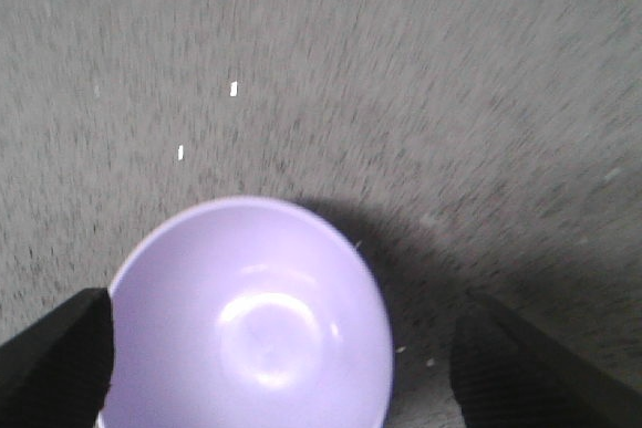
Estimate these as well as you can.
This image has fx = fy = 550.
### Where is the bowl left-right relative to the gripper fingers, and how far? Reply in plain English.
About 1.4 cm to the left.

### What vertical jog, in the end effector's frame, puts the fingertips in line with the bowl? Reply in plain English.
That's 10.2 cm down, gripper frame.

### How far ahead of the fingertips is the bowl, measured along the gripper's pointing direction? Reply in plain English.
Around 11.7 cm forward.

